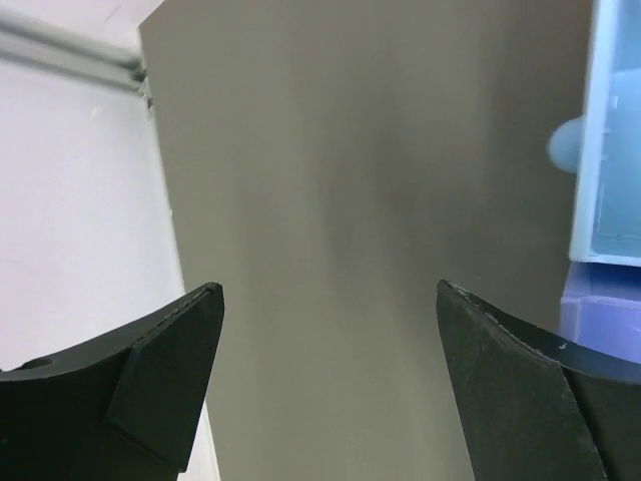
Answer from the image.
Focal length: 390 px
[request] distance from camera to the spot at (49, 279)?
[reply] 12.6 in
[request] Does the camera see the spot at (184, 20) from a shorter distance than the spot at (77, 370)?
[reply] no
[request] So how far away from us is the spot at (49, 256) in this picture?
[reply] 12.7 in
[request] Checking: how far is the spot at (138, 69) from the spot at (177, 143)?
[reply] 5.2 in
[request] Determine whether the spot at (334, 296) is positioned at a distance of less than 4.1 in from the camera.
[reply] no
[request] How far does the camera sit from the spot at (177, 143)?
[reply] 13.1 in
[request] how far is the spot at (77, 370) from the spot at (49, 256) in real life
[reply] 12.4 in
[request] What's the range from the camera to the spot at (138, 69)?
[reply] 15.6 in
